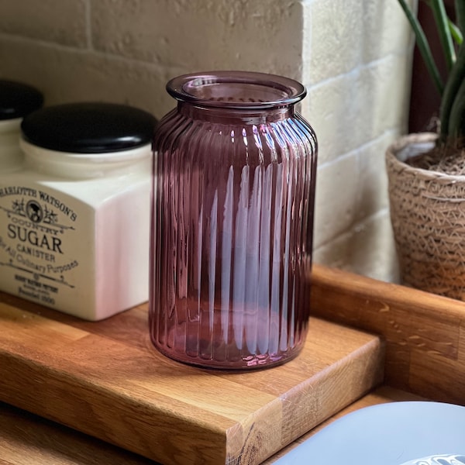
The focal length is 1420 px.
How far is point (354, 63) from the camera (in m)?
1.08
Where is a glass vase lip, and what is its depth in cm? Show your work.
Pixel: (235, 83)
Endpoints: (166, 87), (305, 92)
Size in the image = sqrt((305 - 166)^2 + (92 - 87)^2) = 139 px
Actual size: about 9.6 cm
Distance = focal length * actual size / size in the image = 1420 * 9.6 / 139 = 98.1 cm
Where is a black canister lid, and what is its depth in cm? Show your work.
Pixel: (89, 127)
Endpoints: (21, 129), (154, 125)
Size in the image = sqrt((154 - 21)^2 + (129 - 125)^2) = 133 px
Actual size: about 9.5 cm
Distance = focal length * actual size / size in the image = 1420 * 9.5 / 133 = 101.4 cm
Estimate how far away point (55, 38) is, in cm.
115.4
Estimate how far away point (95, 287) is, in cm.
102.0
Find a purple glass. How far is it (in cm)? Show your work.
Pixel: (232, 222)
Endpoints: (225, 366), (237, 74)
Size in the image = sqrt((237 - 225)^2 + (366 - 74)^2) = 292 px
Actual size: about 19.8 cm
Distance = focal length * actual size / size in the image = 1420 * 19.8 / 292 = 96.3 cm
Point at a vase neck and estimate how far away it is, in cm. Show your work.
Pixel: (235, 114)
Endpoints: (177, 111), (292, 115)
Size in the image = sqrt((292 - 177)^2 + (115 - 111)^2) = 115 px
Actual size: about 7.5 cm
Distance = focal length * actual size / size in the image = 1420 * 7.5 / 115 = 92.6 cm
